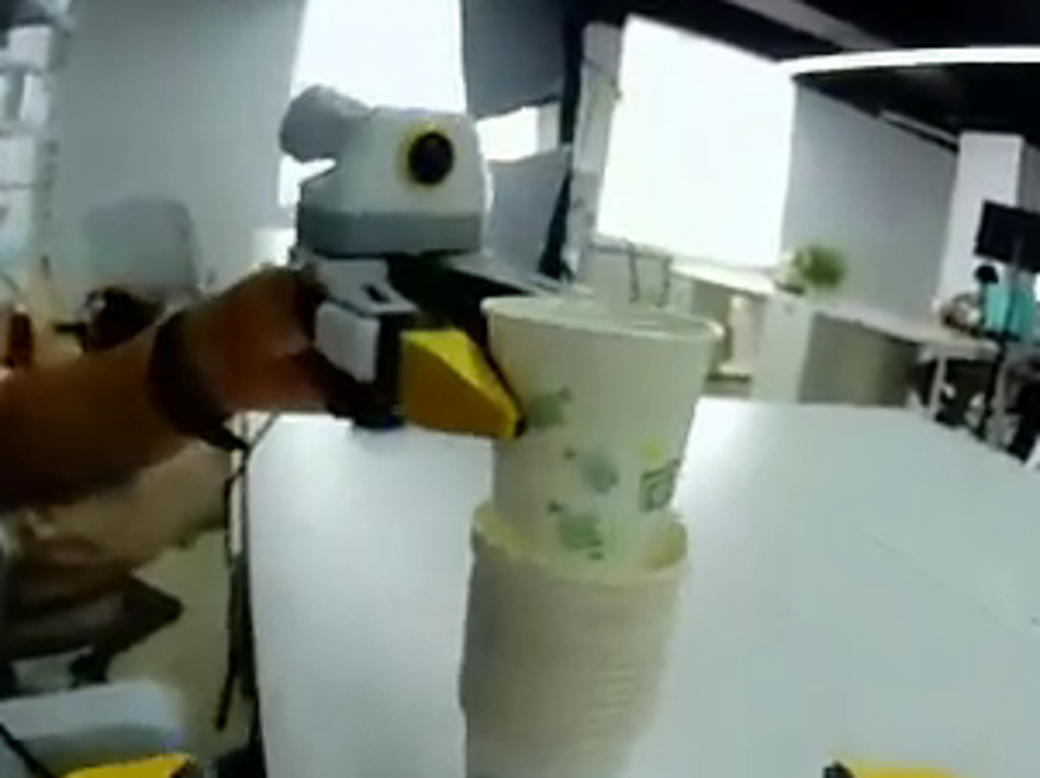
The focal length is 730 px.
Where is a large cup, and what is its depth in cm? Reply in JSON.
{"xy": [561, 662], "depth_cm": 20.9}
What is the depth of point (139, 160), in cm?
431.6
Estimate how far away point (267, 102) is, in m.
4.483
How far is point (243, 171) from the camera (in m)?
4.579
